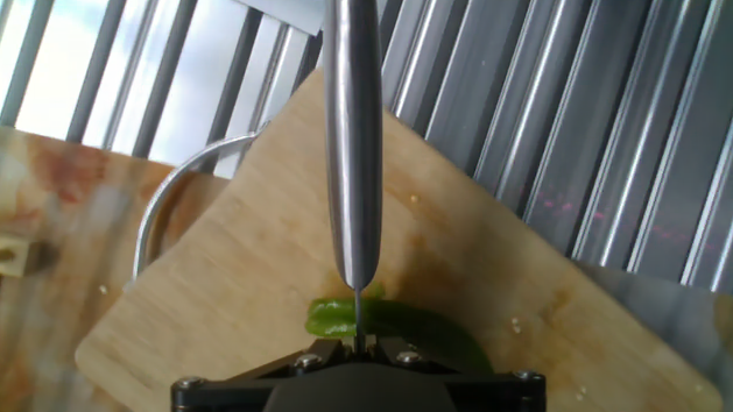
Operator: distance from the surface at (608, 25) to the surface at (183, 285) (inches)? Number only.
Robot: 12.3
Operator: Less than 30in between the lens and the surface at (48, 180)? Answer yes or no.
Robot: Yes.
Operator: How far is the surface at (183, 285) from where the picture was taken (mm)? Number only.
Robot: 313
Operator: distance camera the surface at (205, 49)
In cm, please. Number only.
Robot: 32.6
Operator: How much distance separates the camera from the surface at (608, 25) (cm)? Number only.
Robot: 34.1
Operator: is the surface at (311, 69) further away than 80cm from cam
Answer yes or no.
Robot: No.
